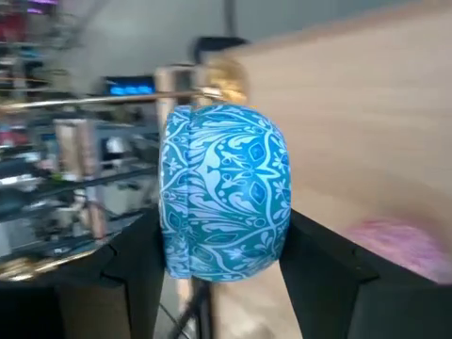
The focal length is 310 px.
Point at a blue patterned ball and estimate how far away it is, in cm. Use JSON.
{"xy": [225, 174], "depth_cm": 8.4}
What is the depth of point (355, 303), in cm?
6.1
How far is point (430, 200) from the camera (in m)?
0.181
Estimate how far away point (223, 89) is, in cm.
32.2
